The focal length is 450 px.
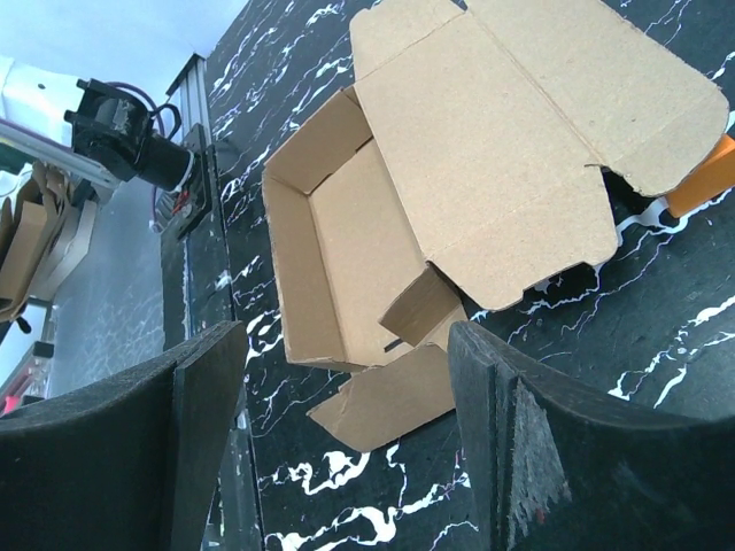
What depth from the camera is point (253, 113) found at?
55.0 centimetres

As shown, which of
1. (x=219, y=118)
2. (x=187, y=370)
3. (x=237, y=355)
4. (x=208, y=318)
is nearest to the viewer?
(x=187, y=370)

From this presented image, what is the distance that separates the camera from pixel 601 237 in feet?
0.59

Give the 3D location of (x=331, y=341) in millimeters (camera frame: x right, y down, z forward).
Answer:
(-25, 41, 300)

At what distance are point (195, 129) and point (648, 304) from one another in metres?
0.63

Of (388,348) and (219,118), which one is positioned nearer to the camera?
(388,348)

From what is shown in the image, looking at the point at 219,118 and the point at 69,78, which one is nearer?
the point at 69,78

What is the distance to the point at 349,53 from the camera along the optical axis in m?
0.45

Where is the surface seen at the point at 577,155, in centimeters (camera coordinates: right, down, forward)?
(9.7, -5.8, 20.9)

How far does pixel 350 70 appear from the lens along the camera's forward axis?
0.43m

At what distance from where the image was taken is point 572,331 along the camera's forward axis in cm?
21.7

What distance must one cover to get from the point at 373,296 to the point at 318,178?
0.433 ft

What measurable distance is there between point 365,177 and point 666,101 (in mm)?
211

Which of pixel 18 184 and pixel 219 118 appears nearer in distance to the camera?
pixel 219 118

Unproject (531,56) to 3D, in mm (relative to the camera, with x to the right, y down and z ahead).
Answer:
(91, -124, 250)

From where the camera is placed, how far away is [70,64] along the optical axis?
2.461ft

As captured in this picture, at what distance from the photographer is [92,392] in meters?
0.09

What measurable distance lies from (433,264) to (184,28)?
747 mm

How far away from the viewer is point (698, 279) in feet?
0.62

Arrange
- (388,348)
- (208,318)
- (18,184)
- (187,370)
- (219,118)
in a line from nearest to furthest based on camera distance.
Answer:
(187,370) < (388,348) < (208,318) < (219,118) < (18,184)

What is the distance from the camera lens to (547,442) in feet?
0.24

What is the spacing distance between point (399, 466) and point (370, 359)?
0.07m

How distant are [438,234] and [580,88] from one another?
0.330ft
